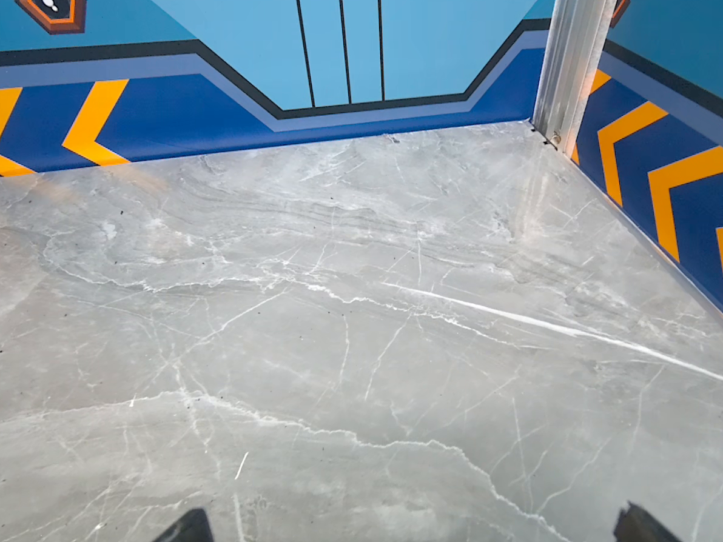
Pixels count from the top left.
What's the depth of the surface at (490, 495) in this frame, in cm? 16.7 cm
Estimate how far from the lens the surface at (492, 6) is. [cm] 40.1 cm
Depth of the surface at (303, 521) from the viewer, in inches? 6.7 in
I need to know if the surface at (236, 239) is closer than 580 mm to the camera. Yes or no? Yes
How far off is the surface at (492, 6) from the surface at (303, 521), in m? 0.439 m
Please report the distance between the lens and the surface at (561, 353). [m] 0.214 m
